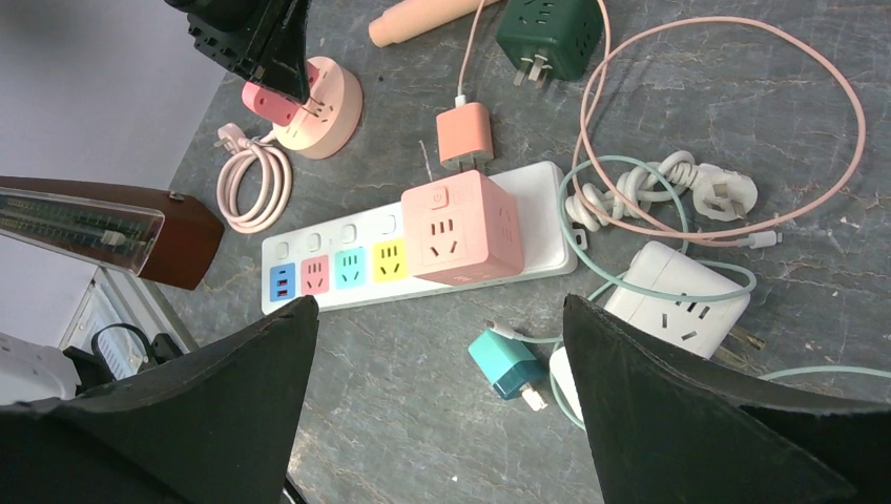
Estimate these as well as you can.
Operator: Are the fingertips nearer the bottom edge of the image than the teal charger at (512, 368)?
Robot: No.
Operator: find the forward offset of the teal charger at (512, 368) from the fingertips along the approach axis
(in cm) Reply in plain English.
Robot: Counting only the direction the gripper points, the teal charger at (512, 368) is ahead of the jaw tips by 4.9 cm.
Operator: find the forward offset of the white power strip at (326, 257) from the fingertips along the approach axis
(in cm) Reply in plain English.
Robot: Counting only the direction the gripper points, the white power strip at (326, 257) is ahead of the jaw tips by 17.4 cm.
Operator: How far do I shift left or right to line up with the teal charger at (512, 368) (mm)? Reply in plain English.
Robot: The side offset from the fingertips to the teal charger at (512, 368) works out to 46 mm to the right.
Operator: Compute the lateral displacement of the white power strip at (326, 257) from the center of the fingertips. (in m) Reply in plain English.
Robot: Centering the tool tip on the white power strip at (326, 257) calls for a sideways translation of 0.104 m to the left.
